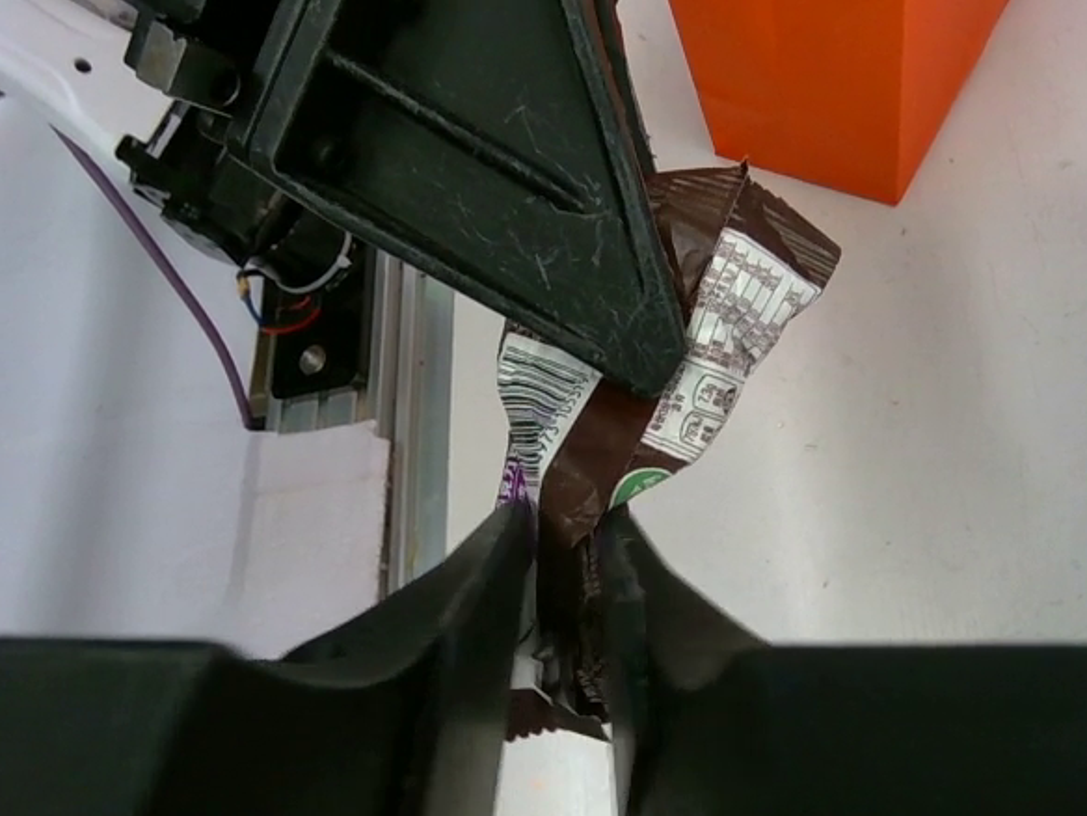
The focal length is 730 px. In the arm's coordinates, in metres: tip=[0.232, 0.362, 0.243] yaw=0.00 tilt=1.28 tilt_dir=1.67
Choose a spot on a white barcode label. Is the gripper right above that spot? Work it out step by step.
White barcode label: pixel (546, 386)
Going straight down, the gripper lands at: (563, 520)
Gap right in the picture ≈ 0.002 m
Gap up in the picture ≈ 0.022 m
Picture right, in the arm's axes = (cos(yaw), sin(yaw)) = (cos(0.00), sin(0.00)) = (1.000, 0.000)
Picture up, in the arm's axes = (-sin(yaw), cos(yaw)) = (0.000, 1.000)
Move = gap right * picture right + gap up * picture up = 0.002 * (1.000, 0.000) + 0.022 * (0.000, 1.000) = (0.002, 0.022) m
Target = tip + move = (0.232, 0.362) + (0.002, 0.022) = (0.234, 0.384) m
Length of the move = sqrt(0.002^2 + 0.022^2) = 0.022 m
Lined up (within 0.02 m)? 0.022 >= 0.02, so no
